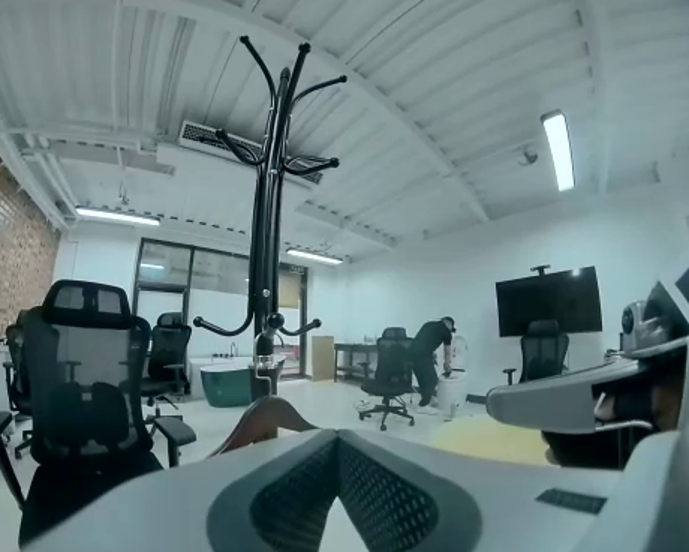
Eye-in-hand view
So how much further back is the spot at (373,219) than the spot at (375,189), then in m? -> 0.73 m
closest to cam between the spot at (364,173) and the spot at (424,402)? -> the spot at (424,402)
Distance of the spot at (385,369) from the lens in m? -> 2.61 m
Checking: how far is the spot at (150,380) from my camera right now in m? -> 1.64 m
Quick one: depth of the spot at (381,348) in m? -> 2.75 m
How far is the spot at (150,380) away from the spot at (385,369) in m? -> 2.64 m
